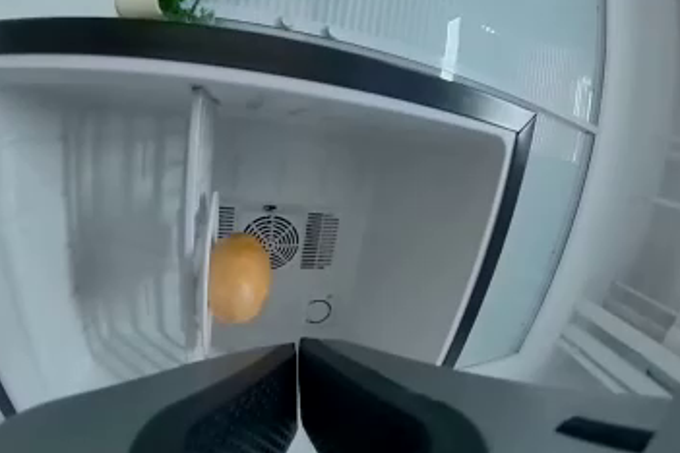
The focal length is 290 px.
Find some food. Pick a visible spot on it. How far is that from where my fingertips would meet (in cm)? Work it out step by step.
Where the fingertips would meet: pixel (327, 325), depth ≈ 11.0 cm
Food: pixel (241, 271), depth ≈ 24.5 cm
Forward = object depth − fingertip depth = 24.5 − 11.0 = 13.5 cm
Right of the fingertips ≈ -6.6 cm
Down from the fingertips ≈ 1.7 cm
Total distance = √(forward² + right² + down²) = √(13.5² + (-6.6)² + 1.7²) = 15.1 cm
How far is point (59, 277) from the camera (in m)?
0.259
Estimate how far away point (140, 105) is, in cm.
31.2
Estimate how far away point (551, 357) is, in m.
1.230
